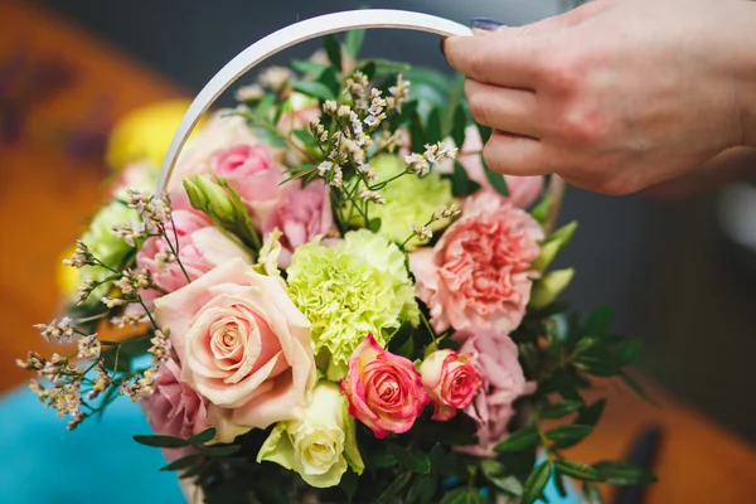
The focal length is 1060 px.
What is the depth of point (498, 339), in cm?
50.3
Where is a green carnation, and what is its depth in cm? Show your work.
Location: (352, 295)
Edges: (328, 377), (372, 233)
Size in the image = √((372 - 328)² + (377 - 233)²) = 151 px
Real size ≈ 6.7 cm
Distance = focal length · real size / size in the image = 1060 · 6.7 / 151 = 47.0 cm
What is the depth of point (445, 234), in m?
0.503
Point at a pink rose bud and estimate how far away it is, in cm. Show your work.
Location: (383, 389)
Edges: (359, 344), (406, 431)
Size in the image = √((406 - 359)² + (431 - 344)²) = 99 px
Real size ≈ 4.2 cm
Distance = focal length · real size / size in the image = 1060 · 4.2 / 99 = 45.0 cm
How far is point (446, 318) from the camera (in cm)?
49.9
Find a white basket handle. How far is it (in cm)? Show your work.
Location: (287, 42)
Edges: (164, 160), (446, 19)
Size in the image = √((446 - 164)² + (160 - 19)²) = 315 px
Real size ≈ 13.9 cm
Distance = focal length · real size / size in the image = 1060 · 13.9 / 315 = 46.8 cm
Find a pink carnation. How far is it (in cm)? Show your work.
Location: (480, 267)
Edges: (437, 332), (518, 208)
Size in the image = √((518 - 437)² + (332 - 208)²) = 148 px
Real size ≈ 7.0 cm
Distance = focal length · real size / size in the image = 1060 · 7.0 / 148 = 50.1 cm
